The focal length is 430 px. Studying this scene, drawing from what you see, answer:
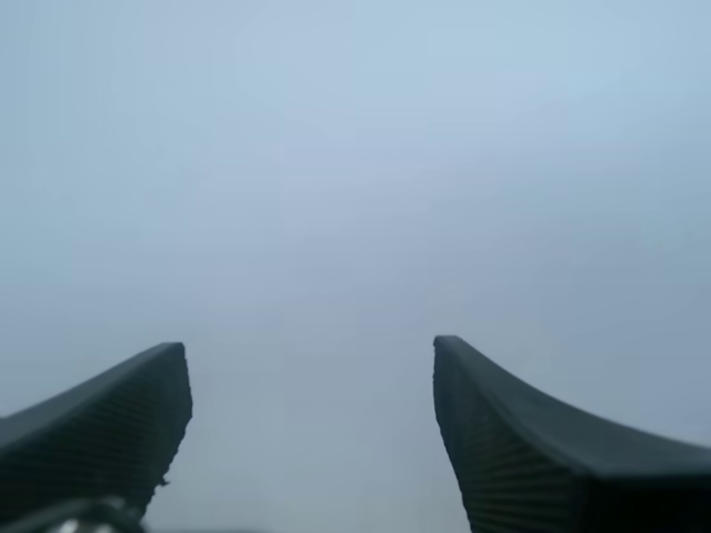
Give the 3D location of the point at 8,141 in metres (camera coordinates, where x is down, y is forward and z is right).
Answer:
(-0.092, 0.316, -0.262)

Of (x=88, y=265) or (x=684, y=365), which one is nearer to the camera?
(x=88, y=265)

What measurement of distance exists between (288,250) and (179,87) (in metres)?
0.150

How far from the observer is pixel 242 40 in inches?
12.60

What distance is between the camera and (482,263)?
1.029 ft

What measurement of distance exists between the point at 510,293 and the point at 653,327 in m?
0.128

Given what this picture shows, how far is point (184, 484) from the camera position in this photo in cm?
30.9

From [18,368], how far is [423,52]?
0.354 metres

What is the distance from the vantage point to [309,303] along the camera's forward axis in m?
0.303

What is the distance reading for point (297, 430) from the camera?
1.033 feet

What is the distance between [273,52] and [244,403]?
248 millimetres

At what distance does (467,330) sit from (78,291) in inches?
10.97

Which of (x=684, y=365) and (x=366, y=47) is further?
(x=684, y=365)

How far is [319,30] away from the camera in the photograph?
11.72 inches

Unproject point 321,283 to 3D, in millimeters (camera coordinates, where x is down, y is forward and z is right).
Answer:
(13, 302, -29)

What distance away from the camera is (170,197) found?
30.2 centimetres

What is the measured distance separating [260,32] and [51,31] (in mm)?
159

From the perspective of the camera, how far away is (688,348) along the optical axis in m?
0.350

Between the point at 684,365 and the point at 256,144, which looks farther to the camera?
the point at 684,365

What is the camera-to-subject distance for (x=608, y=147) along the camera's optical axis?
31.0 centimetres

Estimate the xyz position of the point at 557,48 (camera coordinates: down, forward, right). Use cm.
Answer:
(-15.4, 30.2, 13.7)
